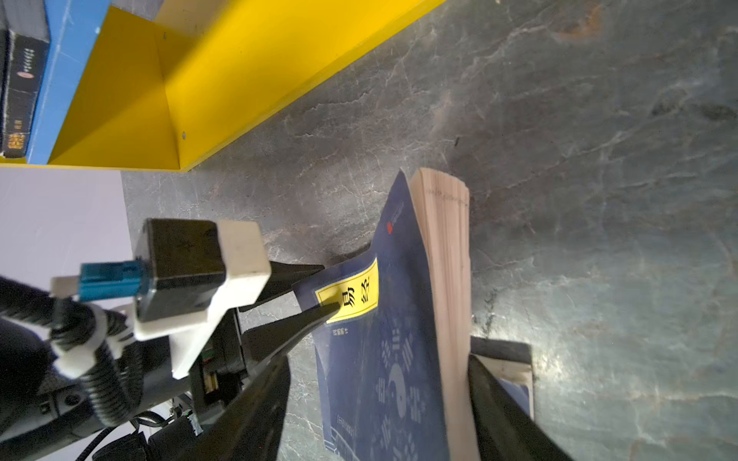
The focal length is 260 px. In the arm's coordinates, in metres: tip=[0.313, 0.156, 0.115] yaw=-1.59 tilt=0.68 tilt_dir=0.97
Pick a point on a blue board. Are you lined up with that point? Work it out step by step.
Blue board: pixel (75, 18)
Going straight down, the gripper lands at: (453, 282)
Error right in the picture: about -0.145 m
Error up in the picture: about 0.138 m
Picture right, in the arm's axes = (cos(yaw), sin(yaw)) = (cos(-1.59), sin(-1.59)) = (-0.019, -1.000)
Picture up, in the arm's axes = (-sin(yaw), cos(yaw)) = (1.000, -0.019)
Move = error right * picture right + error up * picture up = -0.145 * (-0.019, -1.000) + 0.138 * (1.000, -0.019) = (0.141, 0.142) m
New position = tip + move = (0.313, 0.156) + (0.141, 0.142) = (0.454, 0.298) m
Length of the move = sqrt(0.141^2 + 0.142^2) = 0.200 m
Lined up (within 0.02 m)? 0.200 >= 0.02, so no
